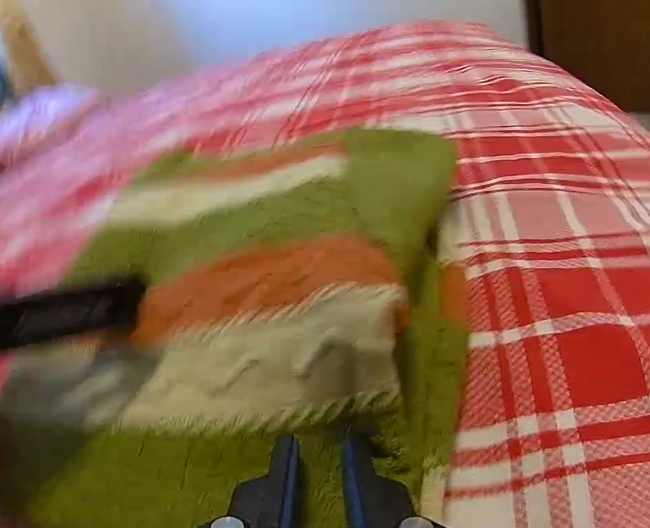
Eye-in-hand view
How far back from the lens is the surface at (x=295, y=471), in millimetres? 92 mm.
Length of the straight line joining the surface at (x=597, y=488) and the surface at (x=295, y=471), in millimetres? 91 mm.
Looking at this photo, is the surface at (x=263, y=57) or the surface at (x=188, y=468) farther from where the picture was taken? The surface at (x=263, y=57).
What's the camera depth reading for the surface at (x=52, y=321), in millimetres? 123 mm.
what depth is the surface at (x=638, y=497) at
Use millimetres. 85 mm.
